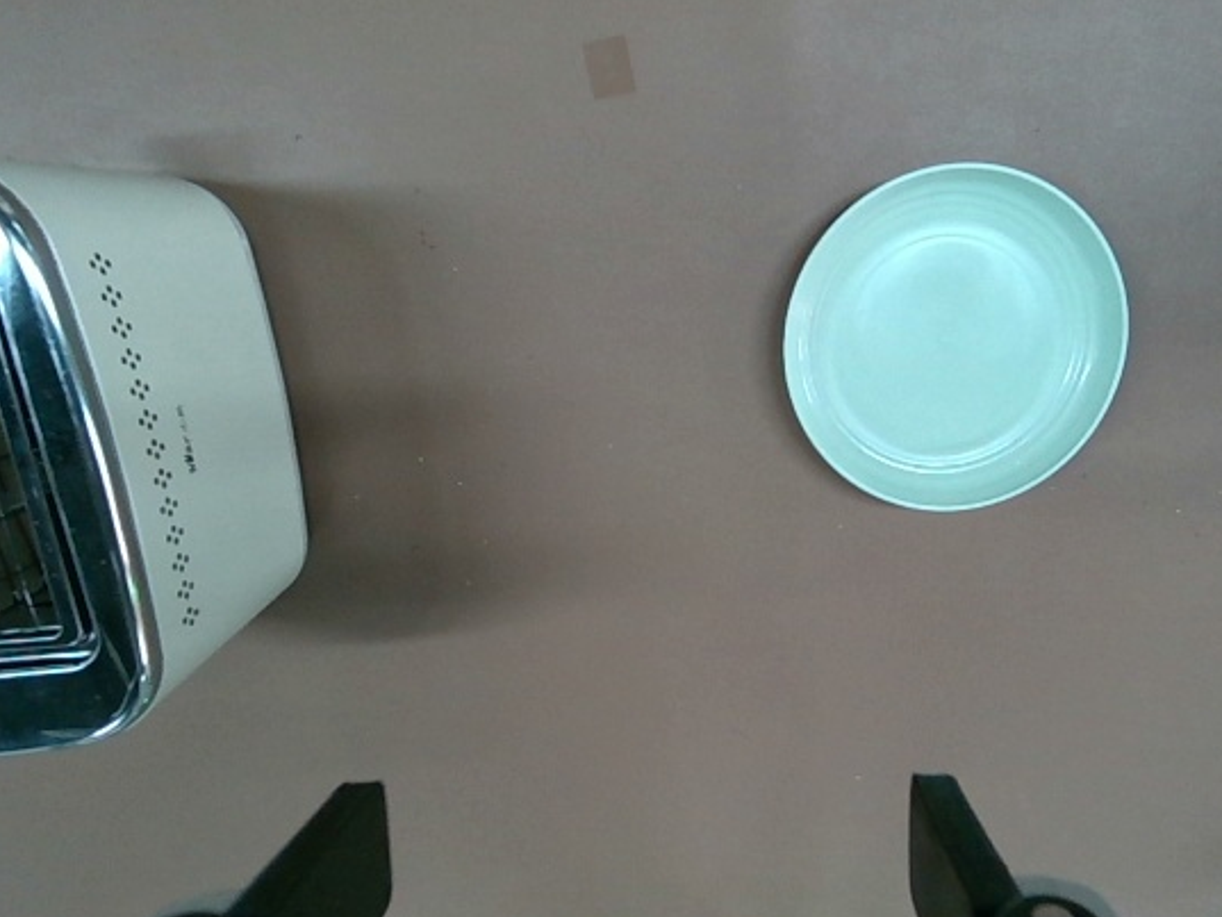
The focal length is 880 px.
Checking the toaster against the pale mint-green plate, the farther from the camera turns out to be the pale mint-green plate.
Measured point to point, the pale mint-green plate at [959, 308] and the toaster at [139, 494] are 43 cm apart.
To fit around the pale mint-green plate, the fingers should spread 20 cm.
